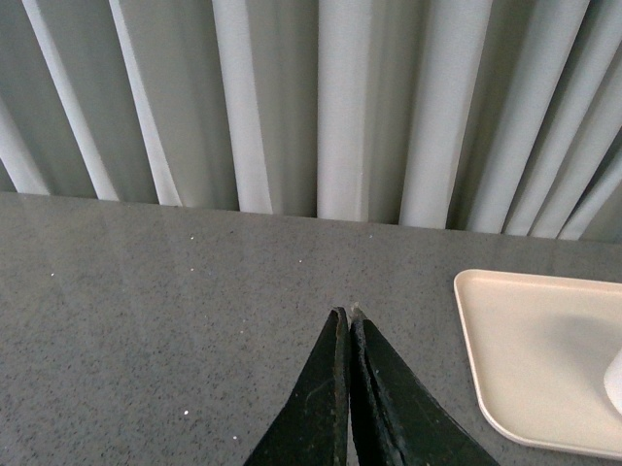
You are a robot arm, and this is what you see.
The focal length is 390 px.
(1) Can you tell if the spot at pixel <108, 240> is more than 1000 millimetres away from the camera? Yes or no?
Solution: no
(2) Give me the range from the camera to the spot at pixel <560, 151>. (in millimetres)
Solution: It's 477 millimetres away.
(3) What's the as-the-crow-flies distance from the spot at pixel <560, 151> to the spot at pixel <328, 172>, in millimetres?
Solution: Roughly 298 millimetres in a straight line.
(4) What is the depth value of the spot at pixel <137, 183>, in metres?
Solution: It's 0.658 metres away.
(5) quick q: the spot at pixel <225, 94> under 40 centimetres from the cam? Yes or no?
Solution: no
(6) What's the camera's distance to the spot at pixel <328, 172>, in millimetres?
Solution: Close to 565 millimetres.
